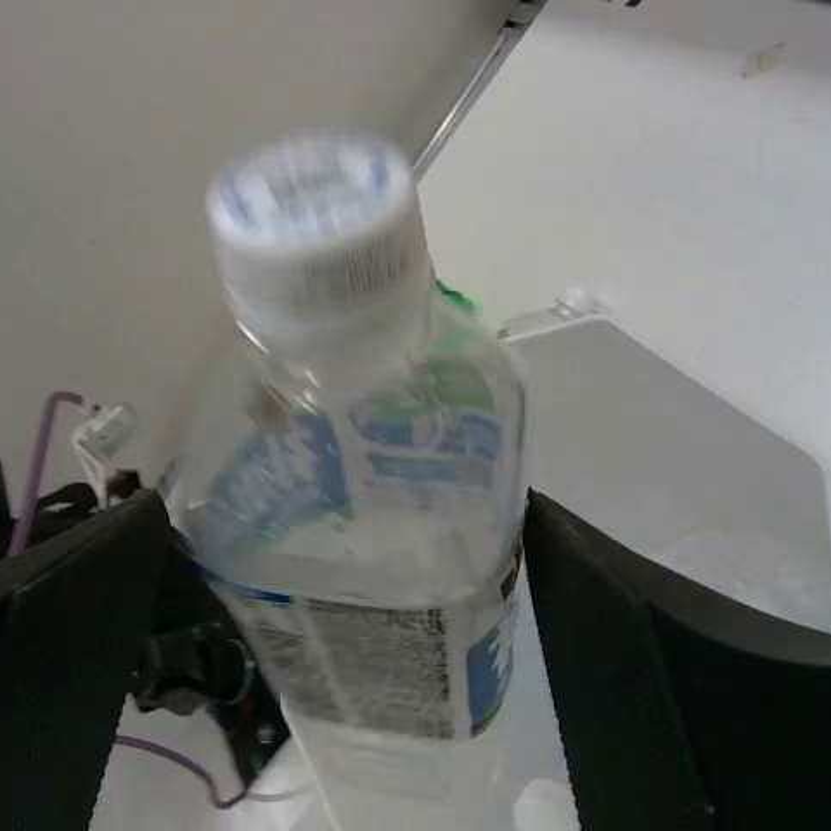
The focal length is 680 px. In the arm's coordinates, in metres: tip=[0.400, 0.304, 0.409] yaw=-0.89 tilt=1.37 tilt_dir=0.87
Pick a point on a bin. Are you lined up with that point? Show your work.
Bin: pixel (717, 487)
Going straight down, the gripper lands at: (784, 641)
Error right in the picture ≈ 0.047 m, after correcting for the viewing angle (in raw pixels, the point is left of the landing spot)
Error up in the picture ≈ 0.022 m
Picture right, in the arm's axes = (cos(yaw), sin(yaw)) = (cos(-0.89), sin(-0.89)) = (0.629, -0.777)
Picture up, in the arm's axes = (-sin(yaw), cos(yaw)) = (0.777, 0.629)
Move = error right × picture right + error up × picture up = 0.047 × (0.629, -0.777) + 0.022 × (0.777, 0.629) = (0.047, -0.023) m
New position = tip + move = (0.400, 0.304) + (0.047, -0.023) = (0.447, 0.281) m
Length of the move = √(0.047² + (-0.023)²) = 0.052 m
Lined up (within 0.02 m)? 0.052 ≥ 0.02, so no
